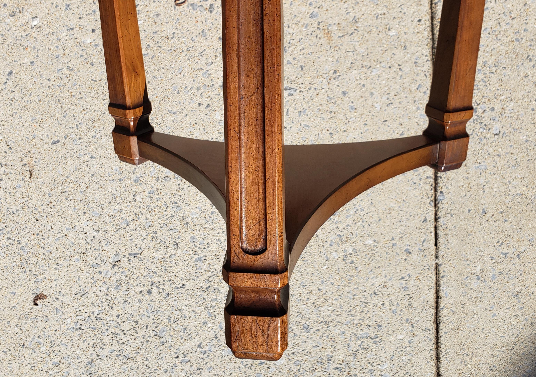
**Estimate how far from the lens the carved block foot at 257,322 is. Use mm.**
515 mm or so.

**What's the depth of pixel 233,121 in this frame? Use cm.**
About 49.6 cm.

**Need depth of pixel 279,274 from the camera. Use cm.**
Around 51.1 cm.

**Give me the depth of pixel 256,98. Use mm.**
Estimated at 491 mm.

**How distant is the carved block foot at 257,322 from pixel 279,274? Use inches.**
Looks like 1.5 in.

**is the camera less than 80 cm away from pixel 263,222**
Yes.

